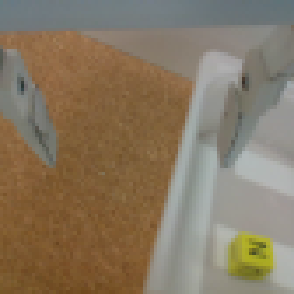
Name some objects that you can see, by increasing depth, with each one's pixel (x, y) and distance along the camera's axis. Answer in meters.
- yellow letter cube: [250, 257]; 0.366 m
- white plastic tray: [204, 204]; 0.429 m

